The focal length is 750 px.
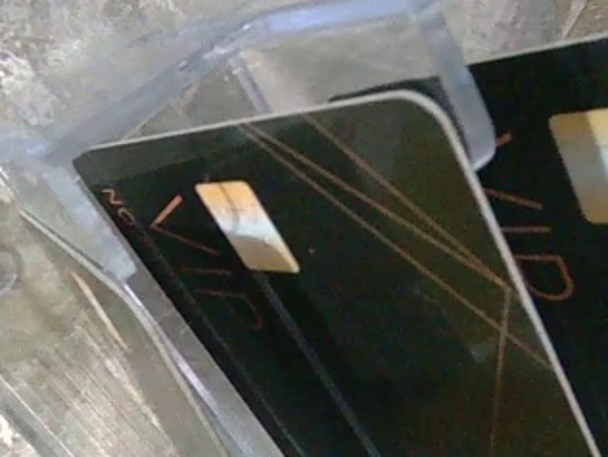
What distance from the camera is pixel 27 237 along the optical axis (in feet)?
0.370

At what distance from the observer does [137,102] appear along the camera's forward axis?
0.113 m

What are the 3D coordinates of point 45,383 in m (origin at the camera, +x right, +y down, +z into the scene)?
(-0.042, 0.025, 0.119)

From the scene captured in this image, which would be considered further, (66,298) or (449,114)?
(66,298)

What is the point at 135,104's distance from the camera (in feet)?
0.370

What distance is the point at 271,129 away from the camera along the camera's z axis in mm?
62

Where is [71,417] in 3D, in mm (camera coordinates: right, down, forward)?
(-39, 32, 123)

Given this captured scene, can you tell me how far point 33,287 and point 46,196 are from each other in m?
0.014

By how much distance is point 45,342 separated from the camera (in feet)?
0.386

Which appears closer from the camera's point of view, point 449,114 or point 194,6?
point 449,114

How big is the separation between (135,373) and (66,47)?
2.12 inches

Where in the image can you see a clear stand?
(50, 310)

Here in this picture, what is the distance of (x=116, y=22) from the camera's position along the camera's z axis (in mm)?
110

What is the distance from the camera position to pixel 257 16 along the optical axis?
0.384 feet

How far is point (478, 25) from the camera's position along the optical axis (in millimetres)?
132

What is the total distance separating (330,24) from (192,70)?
24mm
